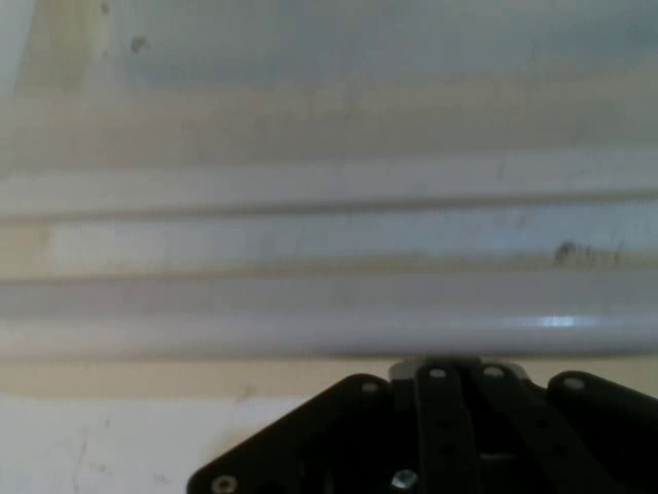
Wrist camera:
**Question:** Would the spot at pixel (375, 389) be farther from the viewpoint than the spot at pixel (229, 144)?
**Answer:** no

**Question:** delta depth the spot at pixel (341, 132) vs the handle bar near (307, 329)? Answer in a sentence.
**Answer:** Depth difference is 13.4 cm.

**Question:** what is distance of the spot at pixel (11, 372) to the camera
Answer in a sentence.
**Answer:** That's 28.0 cm.

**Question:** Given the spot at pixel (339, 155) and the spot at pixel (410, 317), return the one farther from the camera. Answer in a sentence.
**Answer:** That would be the spot at pixel (339, 155).

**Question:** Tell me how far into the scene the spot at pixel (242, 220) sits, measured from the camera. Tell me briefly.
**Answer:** Approximately 28.6 cm.

